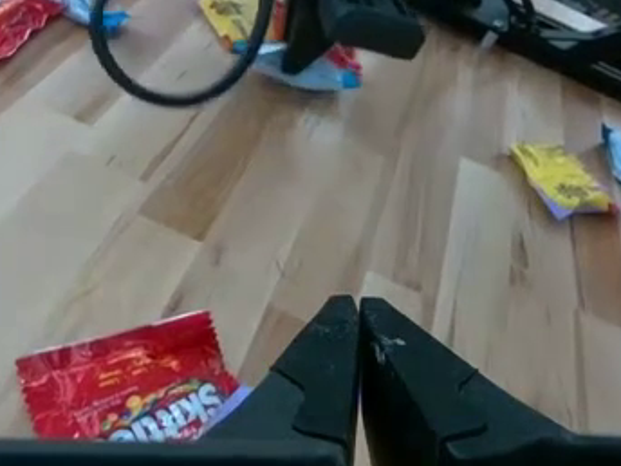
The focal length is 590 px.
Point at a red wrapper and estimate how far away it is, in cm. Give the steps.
Pixel: (127, 392)
Edges: (29, 416), (225, 367)
Size in pixels = sqrt((225 - 29)^2 + (416 - 367)^2) = 202 px
Physical size: about 8.0 cm
Distance from the camera = focal length * physical size / size in pixels = 590 * 8.0 / 202 = 23.4 cm
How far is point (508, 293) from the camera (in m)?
0.356
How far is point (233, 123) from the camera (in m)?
0.379
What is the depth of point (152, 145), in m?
0.344
